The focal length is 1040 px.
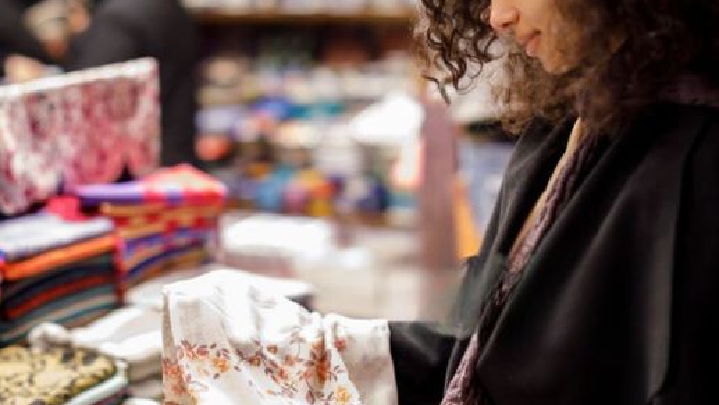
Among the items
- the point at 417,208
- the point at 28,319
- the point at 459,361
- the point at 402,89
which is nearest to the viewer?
the point at 459,361

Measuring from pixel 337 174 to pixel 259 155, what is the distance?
540mm

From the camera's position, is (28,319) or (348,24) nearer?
(28,319)

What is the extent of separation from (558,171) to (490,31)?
0.26 metres

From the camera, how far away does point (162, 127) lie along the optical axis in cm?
356

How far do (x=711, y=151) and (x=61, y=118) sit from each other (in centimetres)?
148

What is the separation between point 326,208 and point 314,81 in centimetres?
63

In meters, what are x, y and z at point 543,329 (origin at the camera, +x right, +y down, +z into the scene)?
(0.22, 0.15, 1.27)

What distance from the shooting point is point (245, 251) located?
364 cm

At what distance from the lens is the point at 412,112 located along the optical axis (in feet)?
11.5

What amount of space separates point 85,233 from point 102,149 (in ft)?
1.00

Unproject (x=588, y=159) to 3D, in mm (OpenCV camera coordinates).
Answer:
(281, -53, 1299)

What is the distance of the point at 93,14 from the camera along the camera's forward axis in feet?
11.5

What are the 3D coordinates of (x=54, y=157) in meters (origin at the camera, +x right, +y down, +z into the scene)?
(-0.66, -0.10, 2.24)

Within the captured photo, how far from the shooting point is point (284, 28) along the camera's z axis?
5.33m

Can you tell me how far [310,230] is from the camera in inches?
154

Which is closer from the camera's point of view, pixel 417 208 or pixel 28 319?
pixel 28 319

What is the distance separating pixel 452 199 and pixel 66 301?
1.53m

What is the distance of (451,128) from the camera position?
10.8 feet

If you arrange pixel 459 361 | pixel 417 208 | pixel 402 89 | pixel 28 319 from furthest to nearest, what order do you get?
pixel 402 89, pixel 417 208, pixel 28 319, pixel 459 361

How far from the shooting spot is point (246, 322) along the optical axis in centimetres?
149

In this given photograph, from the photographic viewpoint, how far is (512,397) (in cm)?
131
